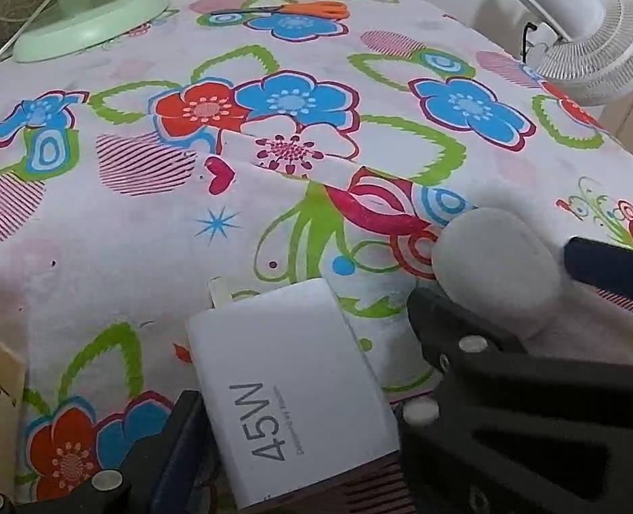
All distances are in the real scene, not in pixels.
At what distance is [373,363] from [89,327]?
10.3cm

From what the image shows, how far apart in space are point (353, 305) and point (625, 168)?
0.755ft

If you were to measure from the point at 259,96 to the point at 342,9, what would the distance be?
7.45 inches

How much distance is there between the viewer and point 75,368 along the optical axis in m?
0.125

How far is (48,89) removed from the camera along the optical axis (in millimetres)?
251

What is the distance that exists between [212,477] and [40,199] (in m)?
0.159

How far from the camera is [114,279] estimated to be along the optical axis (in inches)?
5.86

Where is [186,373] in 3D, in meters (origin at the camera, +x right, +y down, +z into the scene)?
(-0.043, 0.038, 0.128)

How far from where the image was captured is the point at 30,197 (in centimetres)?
17.6

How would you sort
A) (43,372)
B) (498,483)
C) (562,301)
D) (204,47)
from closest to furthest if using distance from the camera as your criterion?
(498,483) → (43,372) → (562,301) → (204,47)

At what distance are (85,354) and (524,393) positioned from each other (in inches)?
5.37

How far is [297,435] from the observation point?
0.094m

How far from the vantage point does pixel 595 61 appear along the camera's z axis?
1.610ft

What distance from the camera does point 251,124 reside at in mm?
213

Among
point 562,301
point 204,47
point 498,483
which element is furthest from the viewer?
point 204,47

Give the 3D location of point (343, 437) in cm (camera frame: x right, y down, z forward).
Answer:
(0.7, 4.3, 9.4)

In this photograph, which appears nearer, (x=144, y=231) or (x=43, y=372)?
(x=43, y=372)

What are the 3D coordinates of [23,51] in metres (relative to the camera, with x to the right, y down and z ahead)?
(-0.281, -0.212, 0.297)

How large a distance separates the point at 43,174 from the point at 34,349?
0.107m

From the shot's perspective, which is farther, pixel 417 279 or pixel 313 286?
pixel 417 279

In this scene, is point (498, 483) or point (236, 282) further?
point (236, 282)

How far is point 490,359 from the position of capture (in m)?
0.084

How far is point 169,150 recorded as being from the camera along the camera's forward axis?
19.8 centimetres
